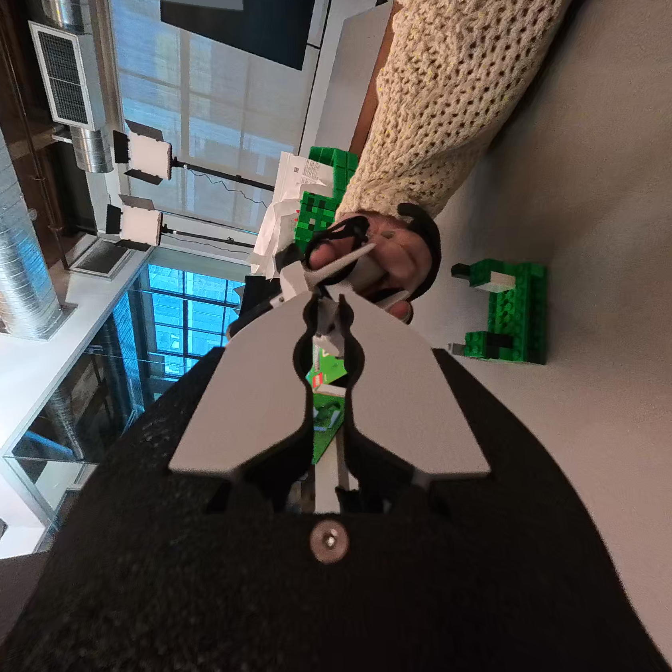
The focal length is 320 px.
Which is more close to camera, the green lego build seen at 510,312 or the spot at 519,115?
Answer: the green lego build seen at 510,312
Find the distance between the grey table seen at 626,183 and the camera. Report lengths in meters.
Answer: 0.169 metres
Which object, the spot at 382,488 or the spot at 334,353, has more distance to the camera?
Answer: the spot at 334,353
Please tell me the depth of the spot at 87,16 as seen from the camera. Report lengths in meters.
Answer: 2.435 metres
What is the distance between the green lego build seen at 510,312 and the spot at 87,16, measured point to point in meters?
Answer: 4.083 metres
